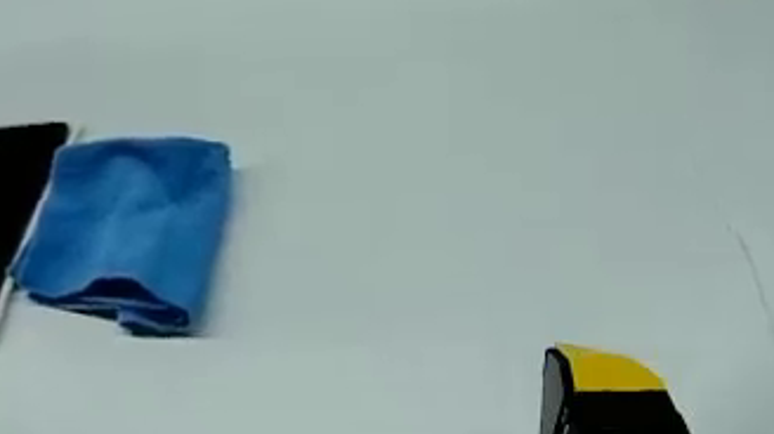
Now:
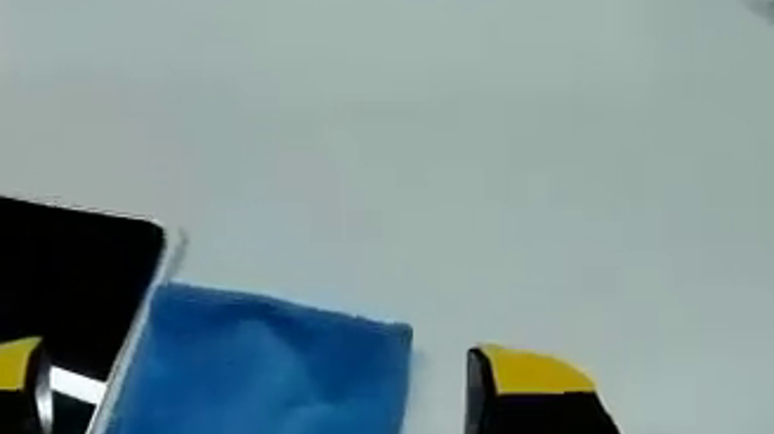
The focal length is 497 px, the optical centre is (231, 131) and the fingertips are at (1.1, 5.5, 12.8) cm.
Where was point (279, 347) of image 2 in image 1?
[139, 170]
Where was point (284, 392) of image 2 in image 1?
[141, 198]
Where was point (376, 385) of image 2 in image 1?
[203, 183]
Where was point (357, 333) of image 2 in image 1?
[189, 149]
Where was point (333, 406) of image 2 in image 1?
[177, 204]
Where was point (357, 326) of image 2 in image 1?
[189, 144]
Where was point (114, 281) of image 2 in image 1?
[31, 172]
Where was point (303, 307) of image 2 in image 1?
[152, 139]
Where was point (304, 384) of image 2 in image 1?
[158, 192]
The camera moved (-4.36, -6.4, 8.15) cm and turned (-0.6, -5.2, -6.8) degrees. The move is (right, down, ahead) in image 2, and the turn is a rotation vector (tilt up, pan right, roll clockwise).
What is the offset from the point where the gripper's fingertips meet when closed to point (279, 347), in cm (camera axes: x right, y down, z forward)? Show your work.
Same point in image 1: (139, 170)
Lens distortion: too large to triangulate
Depth by eye ≈ 16.1 cm
Right of the camera ≈ 1.7 cm
Down from the camera ≈ 7.6 cm
From the fingertips = (right, down, depth) - fingertips = (1.7, 7.6, 16.1) - (1.1, 5.5, 12.8) = (0.6, 2.1, 3.3) cm
Between the fingers? no
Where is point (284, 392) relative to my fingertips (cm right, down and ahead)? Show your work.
Same point in image 1: (141, 198)
Lens distortion: too large to triangulate
Depth by eye ≈ 15.2 cm
Right of the camera ≈ 1.8 cm
Down from the camera ≈ 8.9 cm
From the fingertips = (right, down, depth) - fingertips = (1.8, 8.9, 15.2) - (1.1, 5.5, 12.8) = (0.7, 3.4, 2.4) cm
Between the fingers? no
